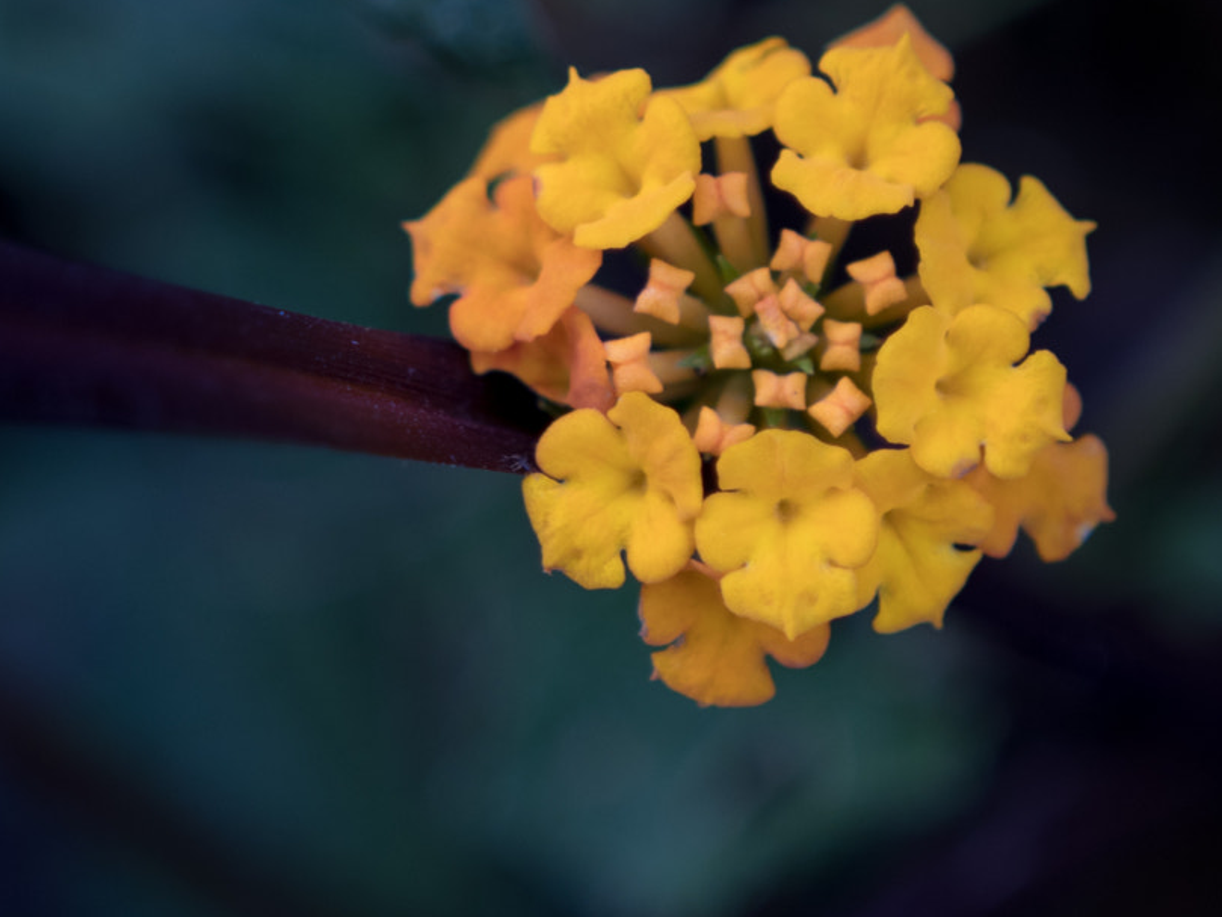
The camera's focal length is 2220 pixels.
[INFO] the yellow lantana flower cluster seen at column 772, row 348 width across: 3 centimetres.
